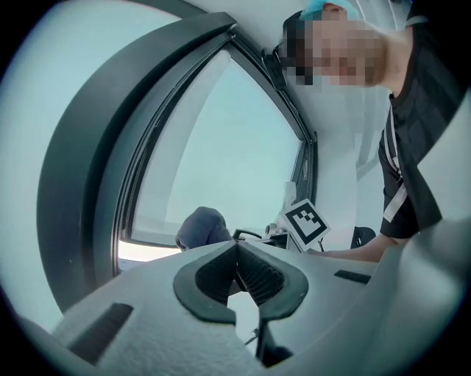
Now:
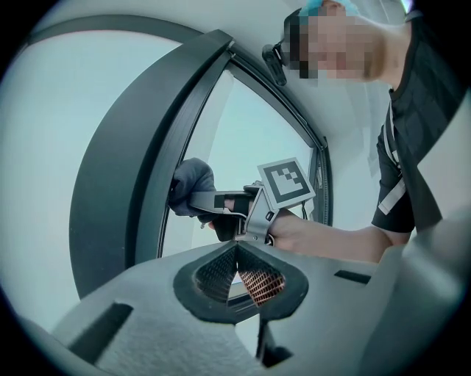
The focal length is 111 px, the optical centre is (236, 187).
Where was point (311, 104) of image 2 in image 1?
[305, 96]
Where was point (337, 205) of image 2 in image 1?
[319, 199]
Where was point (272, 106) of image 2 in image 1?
[266, 92]
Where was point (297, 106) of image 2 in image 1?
[290, 95]
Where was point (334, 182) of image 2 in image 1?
[319, 176]
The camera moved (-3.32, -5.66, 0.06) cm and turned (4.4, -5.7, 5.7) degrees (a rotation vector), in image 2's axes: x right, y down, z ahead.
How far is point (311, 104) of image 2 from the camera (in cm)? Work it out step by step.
In image 1: (305, 96)
Lens distortion: too large to triangulate
Estimated depth ≈ 47.2 cm
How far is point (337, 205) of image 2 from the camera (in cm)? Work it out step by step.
In image 1: (319, 199)
Lens distortion: too large to triangulate
Estimated depth ≈ 58.1 cm
